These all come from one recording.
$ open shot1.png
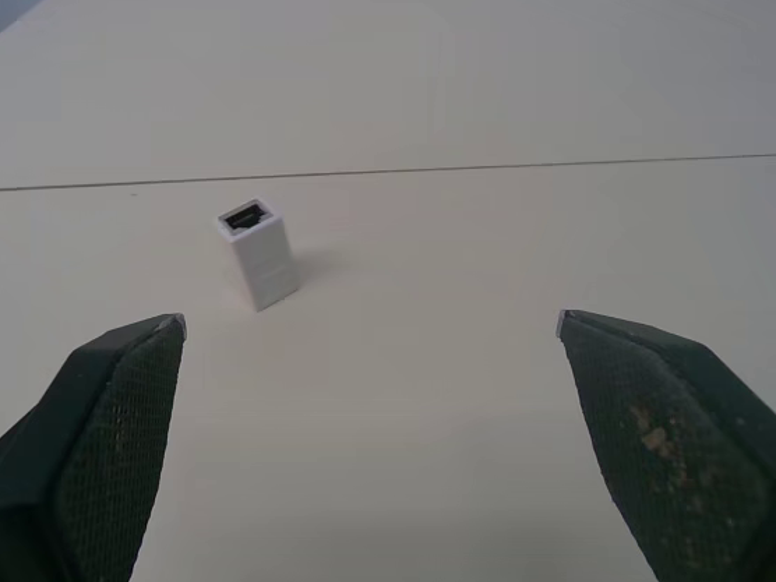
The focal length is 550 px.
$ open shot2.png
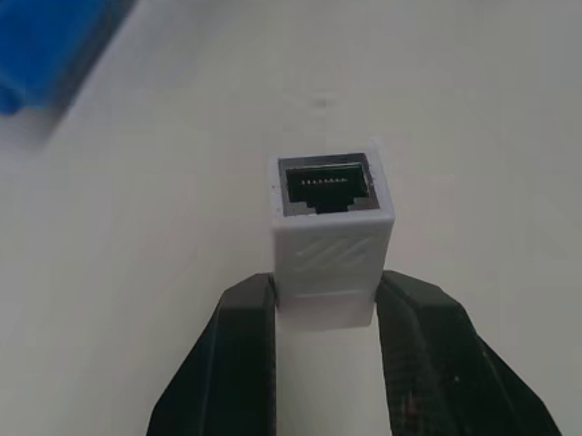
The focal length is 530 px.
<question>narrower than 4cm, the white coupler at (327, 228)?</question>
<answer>Yes</answer>
